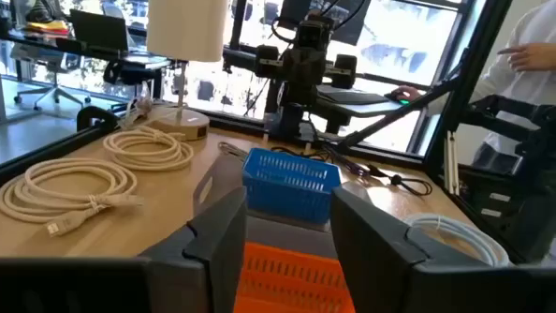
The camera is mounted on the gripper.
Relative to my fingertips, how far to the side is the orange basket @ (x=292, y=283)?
right by 1.9 centimeters
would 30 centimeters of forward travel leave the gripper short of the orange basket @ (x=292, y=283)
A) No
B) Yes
A)
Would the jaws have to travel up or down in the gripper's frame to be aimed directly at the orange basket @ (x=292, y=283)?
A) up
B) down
B)
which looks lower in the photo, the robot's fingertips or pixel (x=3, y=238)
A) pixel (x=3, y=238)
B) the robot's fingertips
A)
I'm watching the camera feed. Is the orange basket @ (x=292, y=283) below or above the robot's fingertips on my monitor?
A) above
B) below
B)
